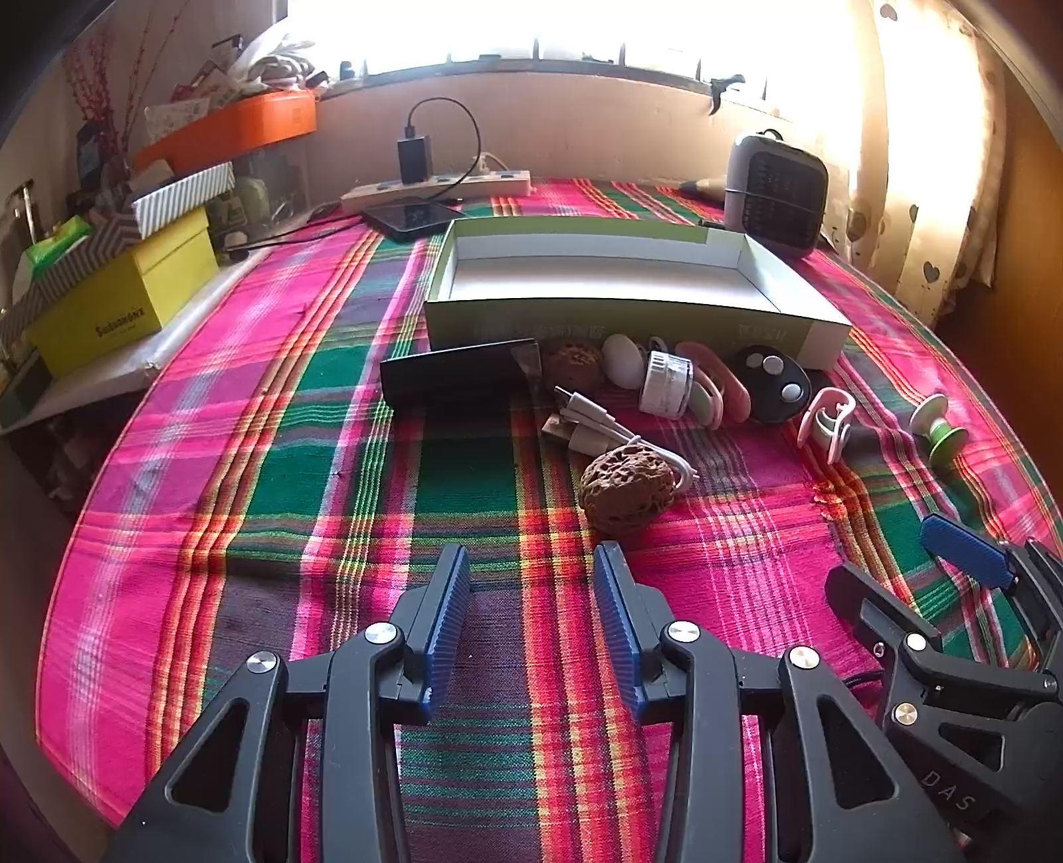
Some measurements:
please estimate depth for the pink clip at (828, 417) Approximately 156 mm.
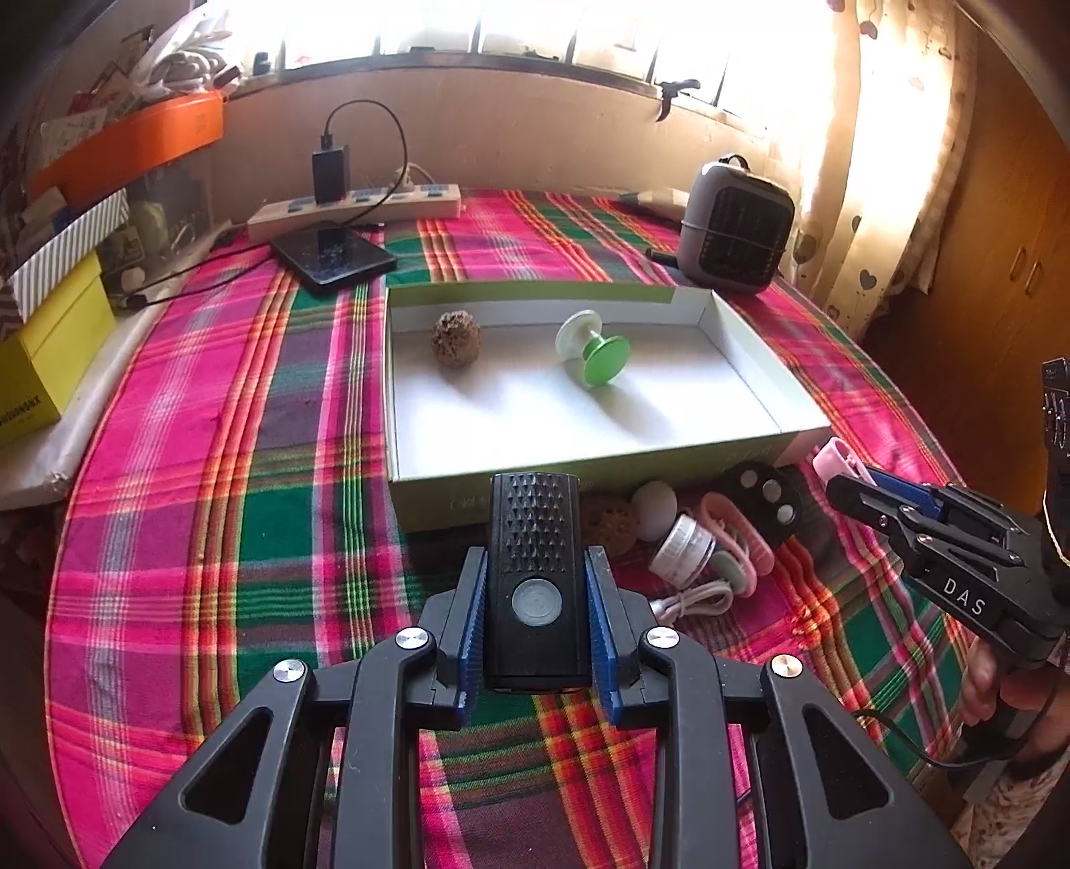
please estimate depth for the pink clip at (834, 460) Approximately 168 mm.
